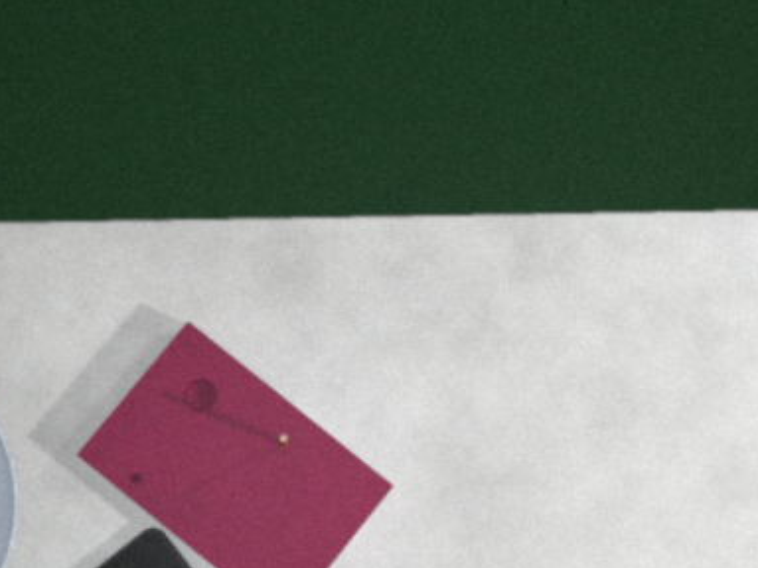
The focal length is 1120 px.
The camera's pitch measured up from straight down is 13 degrees.
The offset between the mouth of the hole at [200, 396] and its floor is 0.3 inches.
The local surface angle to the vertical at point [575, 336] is 90 degrees.
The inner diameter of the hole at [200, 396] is 0.9 inches.
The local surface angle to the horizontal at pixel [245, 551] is 0 degrees.
